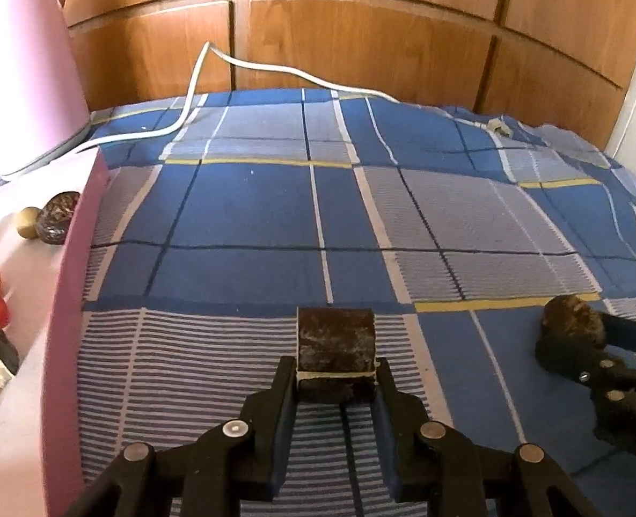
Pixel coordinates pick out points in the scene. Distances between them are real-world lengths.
Going straight from pixel (505, 369) to pixel (162, 462) covers 6 inches.
The actual distance between pixel (255, 364) and pixel (608, 291) is close to 11 inches.
Of pixel (162, 462) and pixel (432, 165), the lower depth value goes to pixel (162, 462).
The distance between the lens and pixel (505, 369) is 6 inches.
Taking depth into account, pixel (531, 272) and pixel (235, 349) are 8 inches apart.
The camera is separated from pixel (531, 272) by 8 inches.
In this image, the depth of pixel (235, 349) is roughly 6 inches.
From the viewpoint, pixel (608, 291) is farther than pixel (255, 364) by approximately 2 inches.
